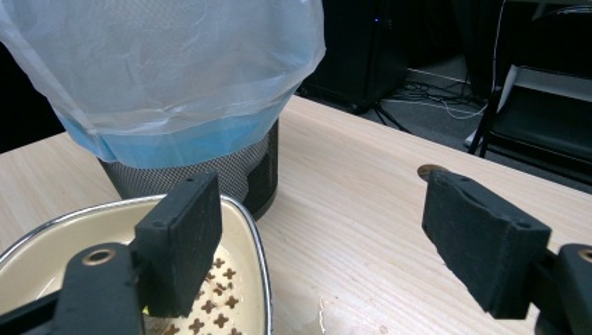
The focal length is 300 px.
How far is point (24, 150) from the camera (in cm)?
49.0
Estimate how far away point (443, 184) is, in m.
0.09
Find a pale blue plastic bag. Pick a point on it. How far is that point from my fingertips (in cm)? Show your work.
Where the fingertips would meet: at (319, 184), depth ≈ 11.2 cm
Pale blue plastic bag: at (166, 77), depth ≈ 18.6 cm
Forward = object depth − fingertip depth = 18.6 − 11.2 = 7.4 cm
Right of the fingertips ≈ -8.8 cm
Down from the fingertips ≈ -6.2 cm
Distance = √(forward² + right² + down²) = √(7.4² + (-8.8)² + (-6.2)²) = 13.1 cm
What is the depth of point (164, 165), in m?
0.22
